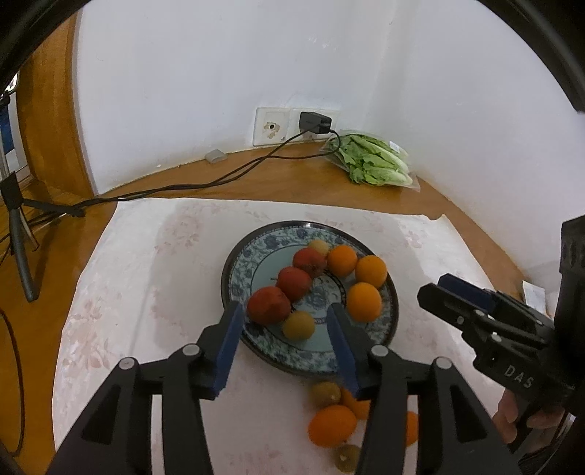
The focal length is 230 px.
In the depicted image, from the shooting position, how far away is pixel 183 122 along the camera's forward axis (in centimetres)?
31.3

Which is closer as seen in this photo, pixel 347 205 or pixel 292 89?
pixel 347 205

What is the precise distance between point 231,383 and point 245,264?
0.112 meters

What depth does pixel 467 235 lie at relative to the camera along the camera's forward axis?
1.292 ft

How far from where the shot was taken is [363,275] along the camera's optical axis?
0.210 meters

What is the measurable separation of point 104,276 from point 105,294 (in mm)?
23

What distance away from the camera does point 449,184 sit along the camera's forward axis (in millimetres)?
494

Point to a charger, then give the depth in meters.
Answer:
(315, 122), 0.432 meters

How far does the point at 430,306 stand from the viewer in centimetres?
12.4

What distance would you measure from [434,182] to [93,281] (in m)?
0.769

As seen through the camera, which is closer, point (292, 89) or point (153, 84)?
point (153, 84)

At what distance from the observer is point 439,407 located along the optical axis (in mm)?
41

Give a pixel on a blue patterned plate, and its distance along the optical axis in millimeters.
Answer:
(255, 249), 231 millimeters

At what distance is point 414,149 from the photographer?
0.537m

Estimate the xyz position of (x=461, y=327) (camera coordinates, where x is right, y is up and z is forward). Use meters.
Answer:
(0.107, -0.046, 0.099)

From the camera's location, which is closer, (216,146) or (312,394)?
(312,394)

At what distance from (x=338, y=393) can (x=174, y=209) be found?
0.902 feet

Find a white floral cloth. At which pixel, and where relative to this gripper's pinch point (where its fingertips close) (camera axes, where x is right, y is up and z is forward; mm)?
(139, 292), offset (-138, -5, 50)

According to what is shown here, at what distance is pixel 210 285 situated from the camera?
0.204 m

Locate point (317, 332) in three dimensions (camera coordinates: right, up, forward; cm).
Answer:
(2.9, -7.2, 18.7)
